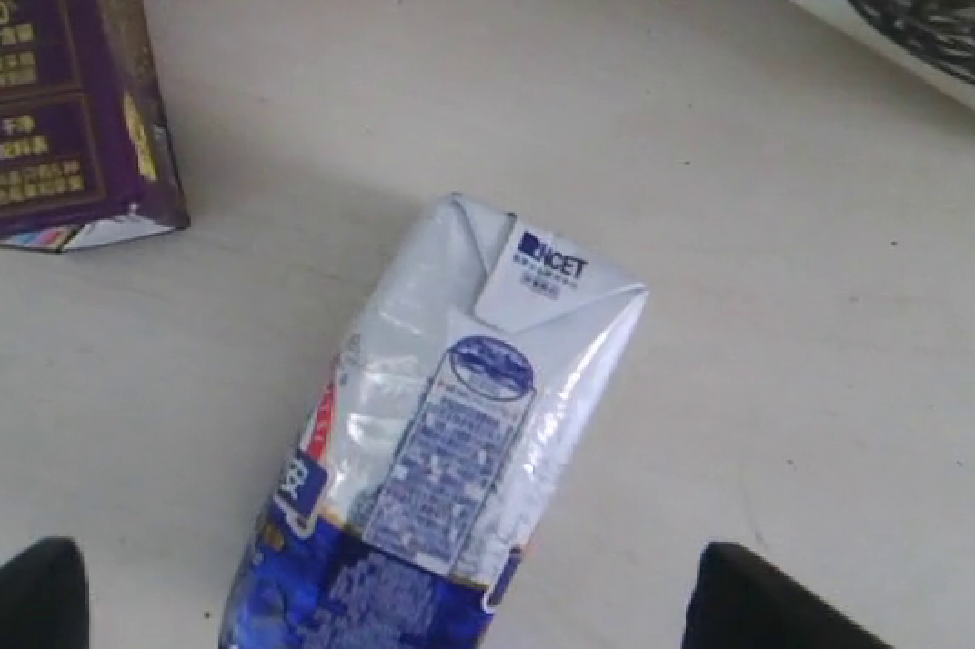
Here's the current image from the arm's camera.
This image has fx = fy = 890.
Gripper aimed at the dark purple carton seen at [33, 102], within 3.9 cm? Format: JSON
Answer:
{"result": false}
How far into the scene is the dark purple carton, counting from the camera? In centimetres, please. Format: JSON
Answer:
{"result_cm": 15.9}
